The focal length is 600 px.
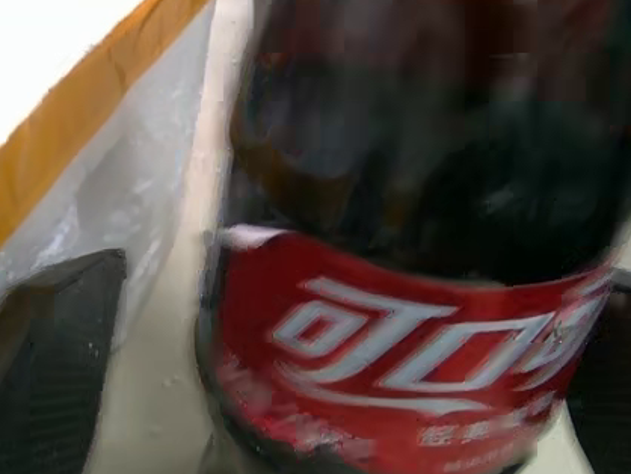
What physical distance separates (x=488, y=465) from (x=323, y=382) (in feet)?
0.085

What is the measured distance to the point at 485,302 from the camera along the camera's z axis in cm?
6.5

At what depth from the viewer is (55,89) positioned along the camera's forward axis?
0.087 m

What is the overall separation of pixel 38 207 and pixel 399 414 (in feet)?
0.202

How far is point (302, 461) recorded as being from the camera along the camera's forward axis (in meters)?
0.078

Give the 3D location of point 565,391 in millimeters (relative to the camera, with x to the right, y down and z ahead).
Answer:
(34, 21, 83)

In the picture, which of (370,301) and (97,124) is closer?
(370,301)

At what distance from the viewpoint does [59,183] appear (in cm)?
9.5

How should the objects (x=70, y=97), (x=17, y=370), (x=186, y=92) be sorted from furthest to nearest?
1. (x=186, y=92)
2. (x=70, y=97)
3. (x=17, y=370)

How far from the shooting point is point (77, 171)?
0.101 m

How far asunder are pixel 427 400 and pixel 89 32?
8.0 centimetres

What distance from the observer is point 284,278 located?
0.067 meters

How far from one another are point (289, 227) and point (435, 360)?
22 millimetres

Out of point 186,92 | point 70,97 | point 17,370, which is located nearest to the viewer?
point 17,370

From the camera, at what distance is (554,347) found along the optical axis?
74mm

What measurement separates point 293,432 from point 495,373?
0.026 metres

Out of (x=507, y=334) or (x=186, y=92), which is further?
(x=186, y=92)

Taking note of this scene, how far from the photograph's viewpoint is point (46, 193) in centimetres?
9.1

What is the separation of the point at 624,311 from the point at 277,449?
0.047m

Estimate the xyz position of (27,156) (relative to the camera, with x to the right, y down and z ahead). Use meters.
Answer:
(-0.041, -0.012, 0.082)

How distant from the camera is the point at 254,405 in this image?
0.078m

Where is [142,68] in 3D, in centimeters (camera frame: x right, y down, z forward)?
(-3.5, -3.5, 11.9)

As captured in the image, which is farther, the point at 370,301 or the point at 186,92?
the point at 186,92
